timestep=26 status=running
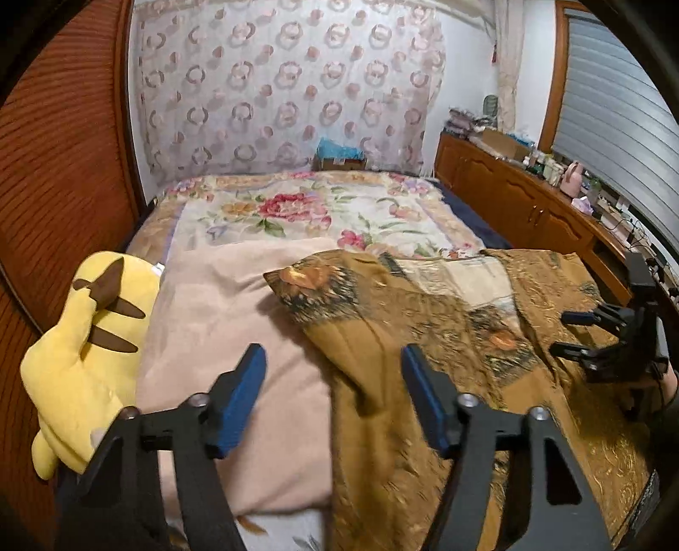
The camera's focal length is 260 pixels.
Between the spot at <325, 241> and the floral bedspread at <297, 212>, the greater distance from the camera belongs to the floral bedspread at <297, 212>.
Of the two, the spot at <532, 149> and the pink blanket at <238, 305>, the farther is the spot at <532, 149>.
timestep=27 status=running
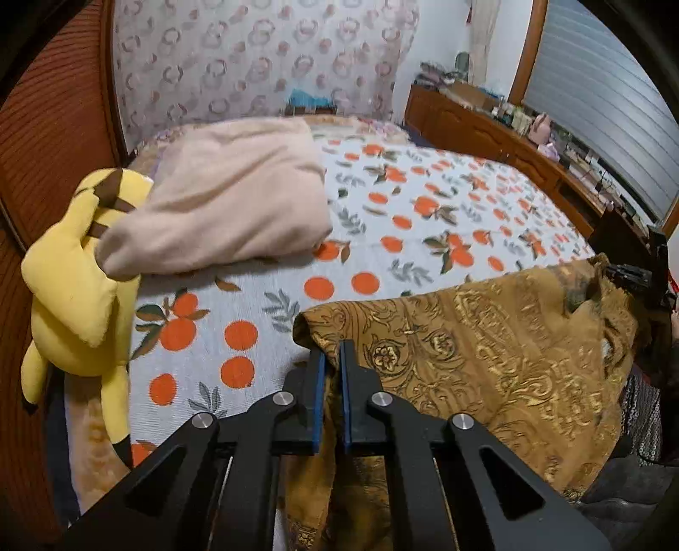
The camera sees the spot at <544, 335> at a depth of 6 in.
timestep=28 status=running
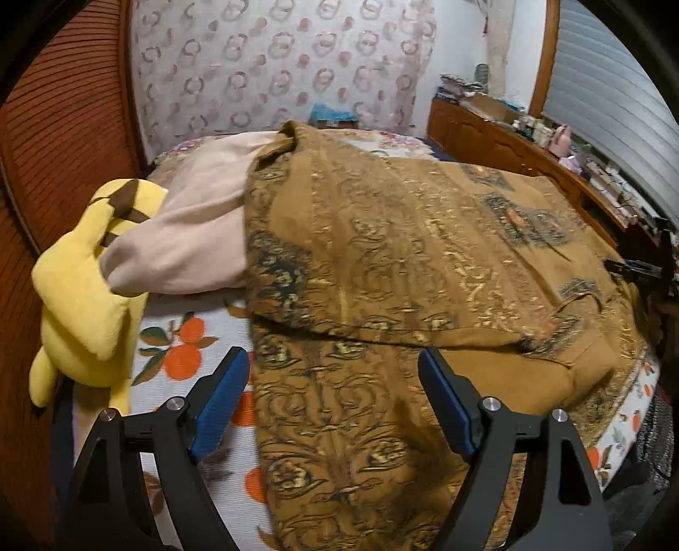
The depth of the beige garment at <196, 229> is 6 in.
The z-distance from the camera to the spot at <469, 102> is 55 in.
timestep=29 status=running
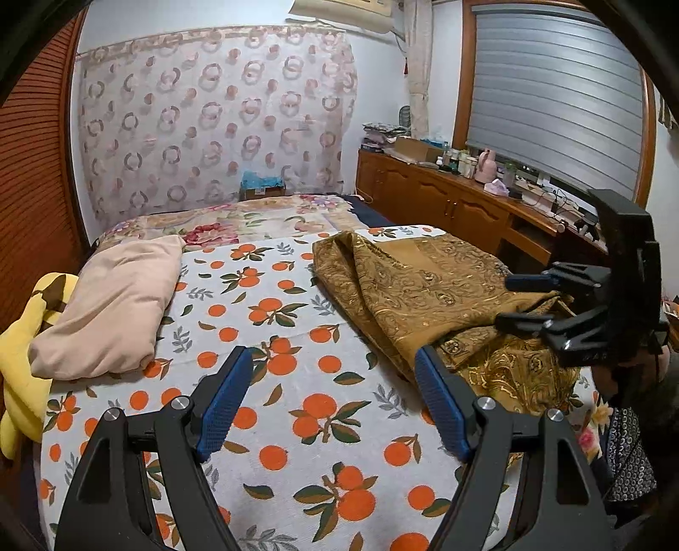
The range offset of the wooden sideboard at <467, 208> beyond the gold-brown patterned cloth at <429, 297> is 40 in.
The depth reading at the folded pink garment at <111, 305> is 8 in.
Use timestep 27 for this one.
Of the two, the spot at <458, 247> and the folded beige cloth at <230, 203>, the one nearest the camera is the folded beige cloth at <230, 203>.
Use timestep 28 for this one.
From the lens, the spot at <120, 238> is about 5 in away.
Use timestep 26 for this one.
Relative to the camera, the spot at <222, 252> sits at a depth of 9 in.
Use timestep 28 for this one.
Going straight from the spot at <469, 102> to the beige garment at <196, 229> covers 83 in.
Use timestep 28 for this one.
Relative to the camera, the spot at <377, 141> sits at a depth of 46 in.
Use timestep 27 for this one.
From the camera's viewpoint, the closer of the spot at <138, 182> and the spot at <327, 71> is the spot at <138, 182>.
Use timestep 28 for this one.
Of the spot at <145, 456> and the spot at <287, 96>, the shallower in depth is the spot at <145, 456>.
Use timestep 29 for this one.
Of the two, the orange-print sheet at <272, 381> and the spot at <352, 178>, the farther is the spot at <352, 178>.
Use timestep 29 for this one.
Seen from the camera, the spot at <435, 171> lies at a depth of 59 in.
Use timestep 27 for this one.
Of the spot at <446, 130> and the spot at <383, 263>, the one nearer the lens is the spot at <383, 263>.
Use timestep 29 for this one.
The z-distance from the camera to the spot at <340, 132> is 76 in.
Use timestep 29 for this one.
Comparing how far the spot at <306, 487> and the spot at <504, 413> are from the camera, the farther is the spot at <306, 487>.
